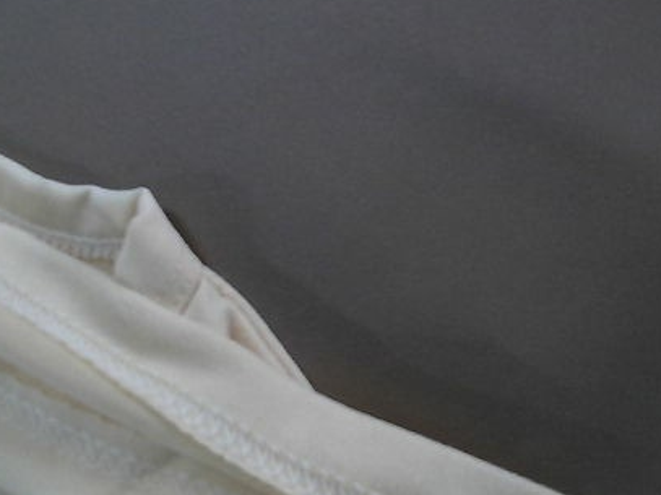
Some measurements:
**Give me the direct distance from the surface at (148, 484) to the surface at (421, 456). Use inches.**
Approx. 2.2 inches

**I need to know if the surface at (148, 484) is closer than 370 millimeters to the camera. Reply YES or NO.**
YES

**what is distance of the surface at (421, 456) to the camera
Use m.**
Approx. 0.147 meters

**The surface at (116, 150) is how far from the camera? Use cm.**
Approx. 17.1 centimeters

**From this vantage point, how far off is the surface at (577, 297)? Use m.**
Approx. 0.150 meters

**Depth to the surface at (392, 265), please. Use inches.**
Approx. 6.2 inches

